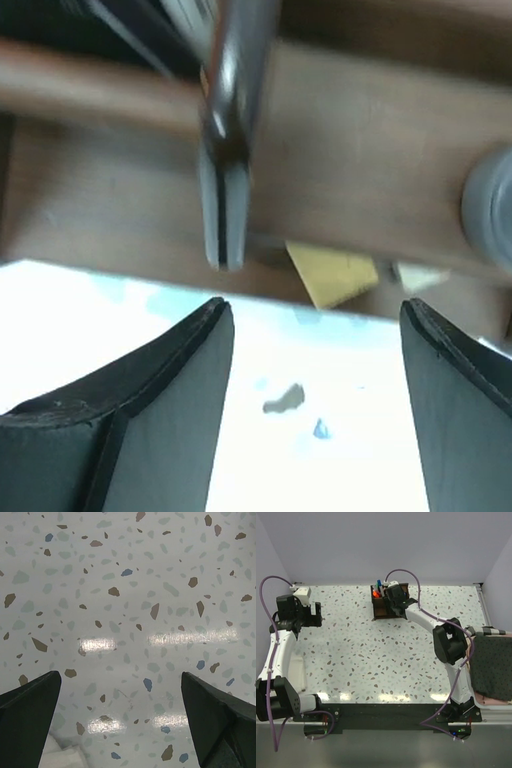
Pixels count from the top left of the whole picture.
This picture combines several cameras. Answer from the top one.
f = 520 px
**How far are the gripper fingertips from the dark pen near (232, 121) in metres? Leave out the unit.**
0.087

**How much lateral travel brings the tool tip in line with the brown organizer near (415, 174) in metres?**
0.025 right

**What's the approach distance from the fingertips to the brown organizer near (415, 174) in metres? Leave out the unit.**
0.013

